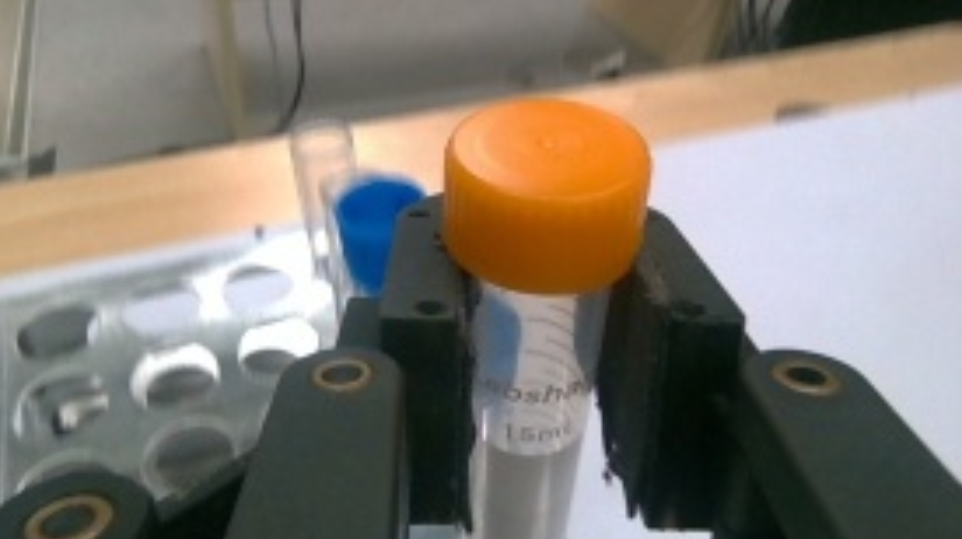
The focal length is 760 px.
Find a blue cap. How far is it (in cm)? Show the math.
Location: (369, 208)
Edge pixels: (347, 268), (388, 179)
Size in the image = sqrt((388 - 347)^2 + (268 - 179)^2) = 98 px
Actual size ≈ 1.8 cm
Distance from the camera = focal length * actual size / size in the image = 760 * 1.8 / 98 = 14.0 cm
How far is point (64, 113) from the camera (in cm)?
170.0
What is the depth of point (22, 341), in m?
0.175
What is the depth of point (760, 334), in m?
0.296
